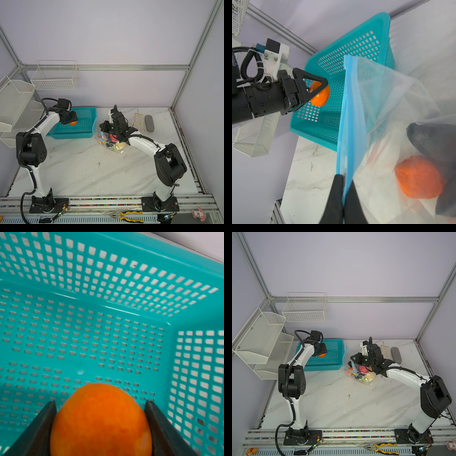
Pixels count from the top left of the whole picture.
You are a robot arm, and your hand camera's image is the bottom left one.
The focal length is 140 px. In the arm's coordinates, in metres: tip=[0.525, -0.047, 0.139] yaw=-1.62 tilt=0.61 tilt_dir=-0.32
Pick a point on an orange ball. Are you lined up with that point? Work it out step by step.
Orange ball: at (100, 425)
Spot straight below the gripper: (99, 411)
Gap right in the picture ~ -0.004 m
Gap up in the picture ~ 0.004 m
Picture right, in the arm's axes = (cos(yaw), sin(yaw)) = (cos(-1.62), sin(-1.62)) = (-0.049, -0.999)
Picture up, in the arm's axes = (-sin(yaw), cos(yaw)) = (0.999, -0.049)
Move = gap right * picture right + gap up * picture up = -0.004 * (-0.049, -0.999) + 0.004 * (0.999, -0.049) = (0.004, 0.004) m
Goal = tip + move = (0.525, -0.047) + (0.004, 0.004) = (0.529, -0.043) m
Distance to move = sqrt(0.004**2 + 0.004**2) = 0.006 m
Lined up (within 0.02 m)? 0.006 < 0.02, so yes
